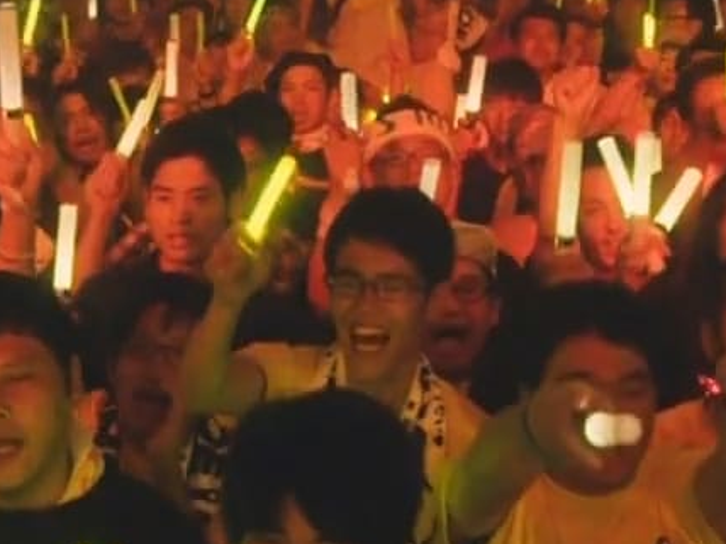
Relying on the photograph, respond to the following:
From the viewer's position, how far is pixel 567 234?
157 inches

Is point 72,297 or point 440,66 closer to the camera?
point 72,297

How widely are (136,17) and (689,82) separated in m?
2.89

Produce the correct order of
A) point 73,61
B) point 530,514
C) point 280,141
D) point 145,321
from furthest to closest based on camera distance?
1. point 73,61
2. point 280,141
3. point 145,321
4. point 530,514

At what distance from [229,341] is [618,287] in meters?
0.70

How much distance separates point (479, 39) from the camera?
830 cm

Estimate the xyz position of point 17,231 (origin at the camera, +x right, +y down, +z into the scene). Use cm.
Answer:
(-70, -8, 480)

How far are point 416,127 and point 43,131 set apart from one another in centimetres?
101

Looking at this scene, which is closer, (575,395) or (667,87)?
(575,395)

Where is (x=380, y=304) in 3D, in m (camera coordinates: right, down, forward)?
(0.03, 0.05, 3.65)

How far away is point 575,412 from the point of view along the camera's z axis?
3128 mm

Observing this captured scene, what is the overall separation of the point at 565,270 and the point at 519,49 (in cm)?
339

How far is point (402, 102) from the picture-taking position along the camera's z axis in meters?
5.86

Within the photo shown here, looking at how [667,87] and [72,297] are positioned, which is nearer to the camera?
[72,297]

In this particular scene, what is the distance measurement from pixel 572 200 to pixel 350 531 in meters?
1.54

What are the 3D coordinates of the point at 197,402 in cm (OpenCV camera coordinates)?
(-26, 20, 369)

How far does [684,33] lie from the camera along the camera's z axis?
824 cm

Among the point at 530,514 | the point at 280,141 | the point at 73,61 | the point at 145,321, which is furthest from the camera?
the point at 73,61

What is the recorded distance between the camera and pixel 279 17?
816cm

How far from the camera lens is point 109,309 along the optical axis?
4172 millimetres

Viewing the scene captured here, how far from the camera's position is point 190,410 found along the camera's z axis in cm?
372

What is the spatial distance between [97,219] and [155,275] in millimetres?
789

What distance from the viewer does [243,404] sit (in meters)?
3.68
